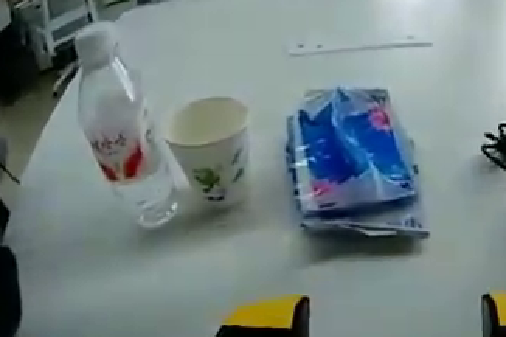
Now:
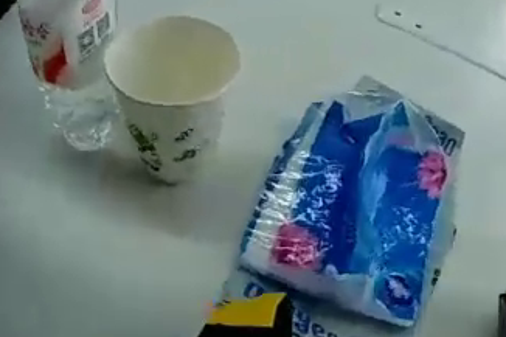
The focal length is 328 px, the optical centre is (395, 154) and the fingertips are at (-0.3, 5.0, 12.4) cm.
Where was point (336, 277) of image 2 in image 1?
[357, 190]
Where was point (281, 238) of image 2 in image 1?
[316, 188]
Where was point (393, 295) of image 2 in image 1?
[395, 185]
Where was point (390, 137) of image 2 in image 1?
[342, 111]
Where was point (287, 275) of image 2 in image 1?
[331, 202]
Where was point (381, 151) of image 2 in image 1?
[342, 120]
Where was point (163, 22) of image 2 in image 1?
[186, 108]
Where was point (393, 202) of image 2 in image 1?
[365, 143]
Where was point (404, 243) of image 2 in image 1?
[385, 159]
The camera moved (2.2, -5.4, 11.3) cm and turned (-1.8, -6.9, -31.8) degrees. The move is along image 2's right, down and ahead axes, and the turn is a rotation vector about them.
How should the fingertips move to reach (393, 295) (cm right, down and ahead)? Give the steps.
Same point in image 1: (395, 185)
Lens distortion: too large to triangulate
Depth ≈ 17.1 cm
Right of the camera ≈ -0.1 cm
Down from the camera ≈ 7.8 cm
From the fingertips = (right, down, depth) - fingertips = (-0.1, 7.8, 17.1) - (-0.3, 5.0, 12.4) = (0.2, 2.8, 4.7) cm
Would the fingertips close on that exact spot? no
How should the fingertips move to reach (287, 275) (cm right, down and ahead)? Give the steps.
Same point in image 1: (331, 202)
Lens distortion: too large to triangulate
Depth ≈ 14.3 cm
Right of the camera ≈ -5.1 cm
Down from the camera ≈ 5.7 cm
From the fingertips = (right, down, depth) - fingertips = (-5.1, 5.7, 14.3) - (-0.3, 5.0, 12.4) = (-4.8, 0.7, 1.9) cm
Would the fingertips close on that exact spot? no
